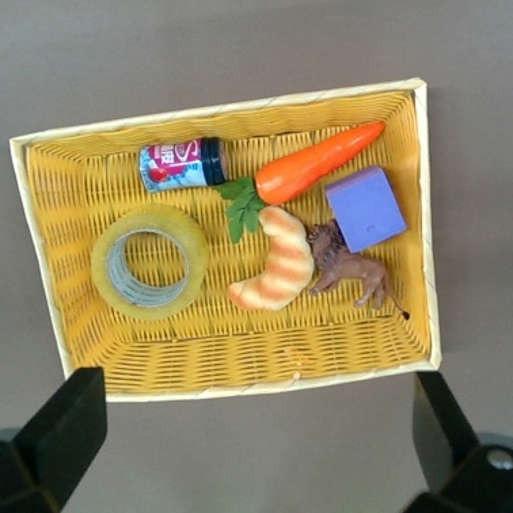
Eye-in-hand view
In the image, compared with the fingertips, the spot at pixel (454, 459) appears lower.
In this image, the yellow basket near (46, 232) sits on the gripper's left.
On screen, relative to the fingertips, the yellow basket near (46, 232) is higher.
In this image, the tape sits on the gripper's left.
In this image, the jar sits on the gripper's left.
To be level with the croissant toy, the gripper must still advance 37.6 cm.
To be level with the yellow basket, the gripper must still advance 35.6 cm.
